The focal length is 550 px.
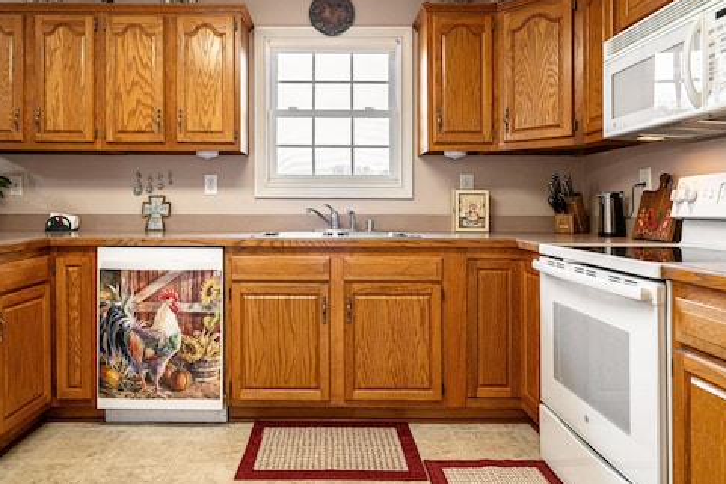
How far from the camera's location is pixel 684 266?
1479mm

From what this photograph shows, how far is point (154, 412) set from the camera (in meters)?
2.66

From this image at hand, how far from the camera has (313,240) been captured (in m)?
2.61

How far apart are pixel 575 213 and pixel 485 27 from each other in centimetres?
113

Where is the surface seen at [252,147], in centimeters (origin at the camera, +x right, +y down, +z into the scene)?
(-66, -57, 322)

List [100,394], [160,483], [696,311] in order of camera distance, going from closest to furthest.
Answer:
[696,311] < [160,483] < [100,394]

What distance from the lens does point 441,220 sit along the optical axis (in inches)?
130

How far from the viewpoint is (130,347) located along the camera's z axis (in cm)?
259

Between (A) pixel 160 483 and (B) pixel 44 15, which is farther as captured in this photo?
(B) pixel 44 15

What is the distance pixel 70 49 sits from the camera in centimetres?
279

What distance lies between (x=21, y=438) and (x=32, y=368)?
1.08ft

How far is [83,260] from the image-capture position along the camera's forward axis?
2603 millimetres

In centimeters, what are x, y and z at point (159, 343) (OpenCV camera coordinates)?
(-96, 48, 259)

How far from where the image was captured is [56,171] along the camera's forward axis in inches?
125

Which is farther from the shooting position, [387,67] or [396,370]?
[387,67]

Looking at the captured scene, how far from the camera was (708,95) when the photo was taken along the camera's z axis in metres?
1.74

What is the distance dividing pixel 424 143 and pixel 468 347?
3.68 ft

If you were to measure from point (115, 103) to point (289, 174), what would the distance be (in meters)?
1.04

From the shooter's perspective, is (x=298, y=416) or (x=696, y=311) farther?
(x=298, y=416)

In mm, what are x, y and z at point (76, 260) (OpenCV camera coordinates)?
(-1388, 87, 2603)

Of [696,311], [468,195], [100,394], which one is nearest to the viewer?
[696,311]

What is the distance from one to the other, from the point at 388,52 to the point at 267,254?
1.50 meters

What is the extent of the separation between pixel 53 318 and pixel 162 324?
54 centimetres
